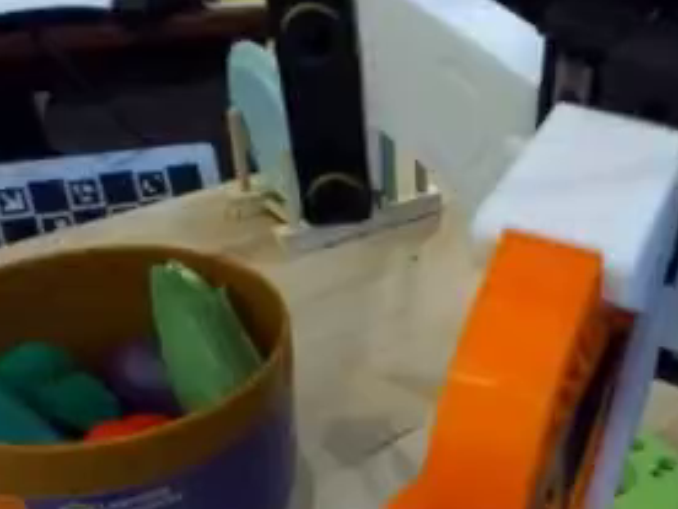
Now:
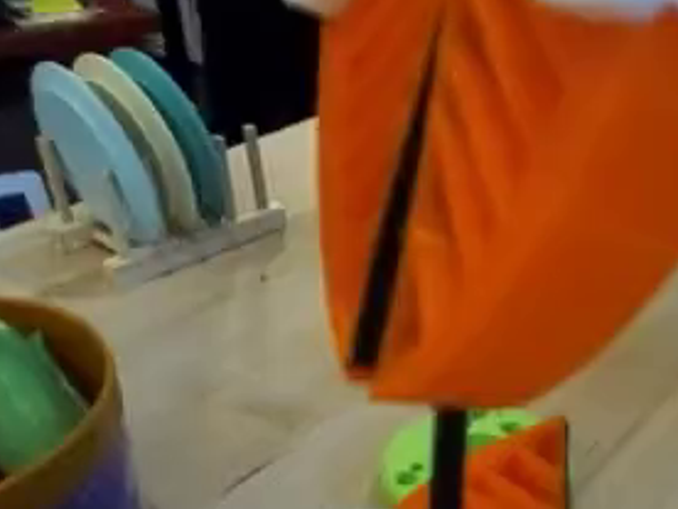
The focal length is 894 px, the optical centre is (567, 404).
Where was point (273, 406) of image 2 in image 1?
[418, 379]
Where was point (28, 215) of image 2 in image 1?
[198, 184]
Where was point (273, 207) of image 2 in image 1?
[432, 191]
